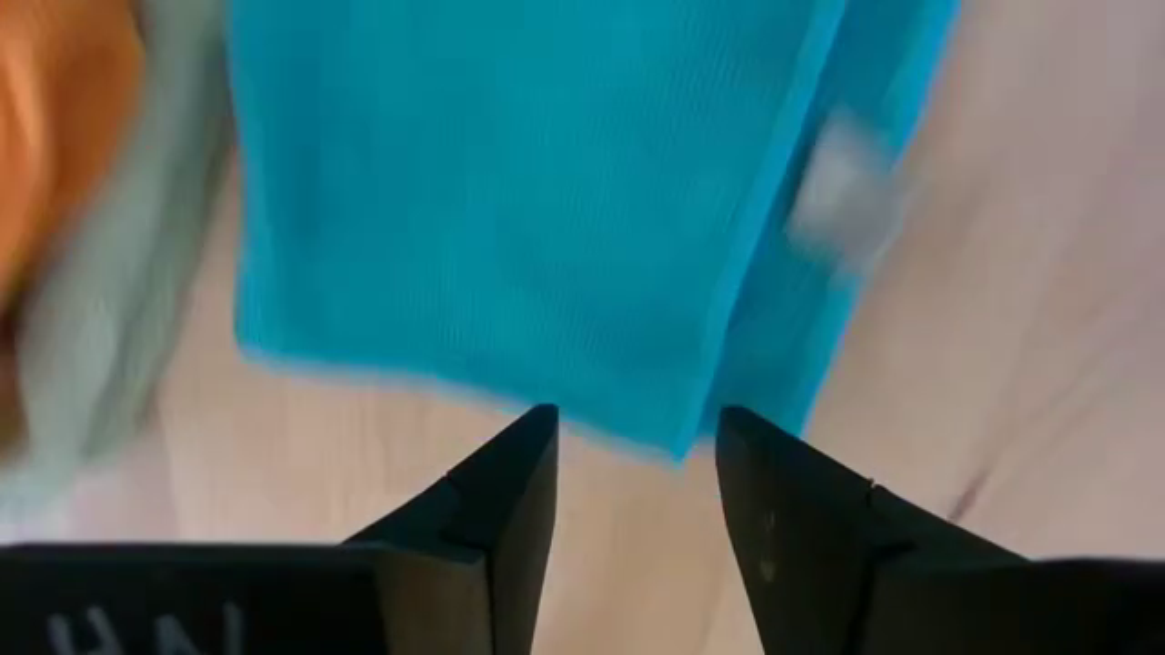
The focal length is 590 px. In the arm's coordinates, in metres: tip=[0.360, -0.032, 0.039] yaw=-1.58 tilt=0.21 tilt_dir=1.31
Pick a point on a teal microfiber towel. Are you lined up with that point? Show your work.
Teal microfiber towel: at (523, 161)
Where the gripper would land: (659, 370)
Error right in the picture ≈ -0.032 m
Error up in the picture ≈ 0.049 m
Picture right, in the arm's axes = (cos(yaw), sin(yaw)) = (cos(-1.58), sin(-1.58)) = (-0.009, -1.000)
Picture up, in the arm's axes = (-sin(yaw), cos(yaw)) = (1.000, -0.009)
Move = error right × picture right + error up × picture up = -0.032 × (-0.009, -1.000) + 0.049 × (1.000, -0.009) = (0.049, 0.032) m
Goal = tip + move = (0.360, -0.032) + (0.049, 0.032) = (0.409, 0.000) m
Length of the move = √(0.049² + 0.032²) = 0.059 m
Lined up (within 0.02 m)? 0.059 ≥ 0.02, so no
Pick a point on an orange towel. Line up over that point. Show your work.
Orange towel: at (70, 44)
Where the gripper would land: (659, 370)
Error right in the picture ≈ -0.110 m
Error up in the picture ≈ 0.071 m
Picture right, in the arm's axes = (cos(yaw), sin(yaw)) = (cos(-1.58), sin(-1.58)) = (-0.009, -1.000)
Picture up, in the arm's axes = (-sin(yaw), cos(yaw)) = (1.000, -0.009)
Move = error right × picture right + error up × picture up = -0.110 × (-0.009, -1.000) + 0.071 × (1.000, -0.009) = (0.072, 0.109) m
Goal = tip + move = (0.360, -0.032) + (0.072, 0.109) = (0.432, 0.077) m
Length of the move = √(0.072² + 0.109²) = 0.131 m
Already lined up (within 0.02 m)? 0.131 ≥ 0.02, so no
